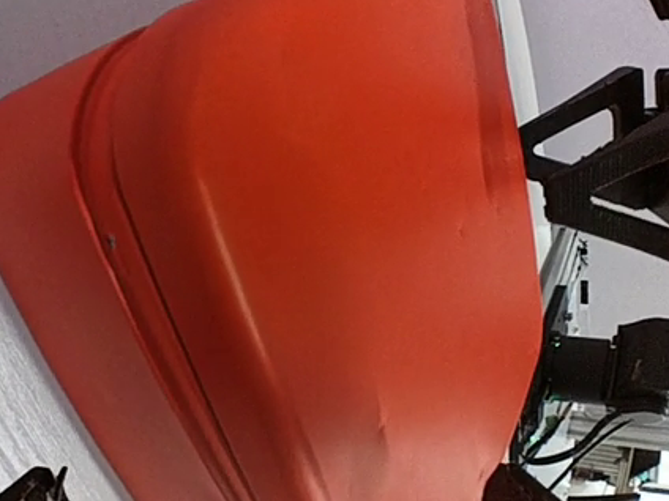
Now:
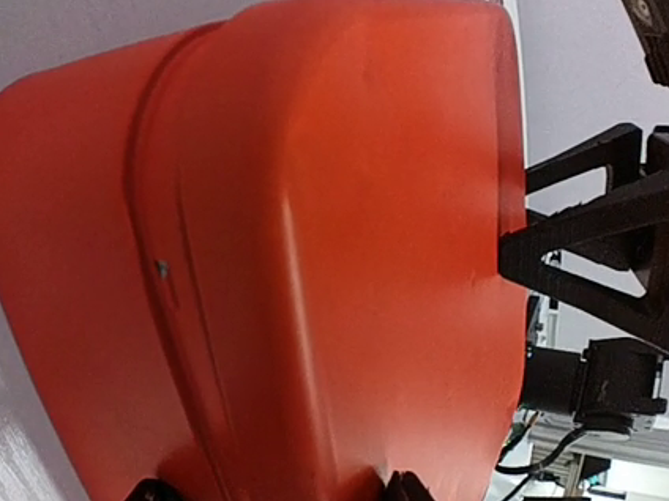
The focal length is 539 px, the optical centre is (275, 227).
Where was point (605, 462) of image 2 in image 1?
[653, 456]
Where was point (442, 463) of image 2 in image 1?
[424, 435]
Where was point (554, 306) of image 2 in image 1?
[584, 298]
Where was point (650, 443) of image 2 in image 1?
out of view
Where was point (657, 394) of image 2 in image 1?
out of view
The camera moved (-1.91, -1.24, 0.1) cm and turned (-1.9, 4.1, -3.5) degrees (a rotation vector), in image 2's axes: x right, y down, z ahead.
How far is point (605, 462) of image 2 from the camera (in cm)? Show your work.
Same point in image 1: (653, 456)
Lens distortion: too large to triangulate
Estimated depth ≈ 225.2 cm
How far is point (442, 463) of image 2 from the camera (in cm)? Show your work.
Same point in image 1: (424, 435)
Lens distortion: too large to triangulate
Estimated depth ≈ 13.0 cm
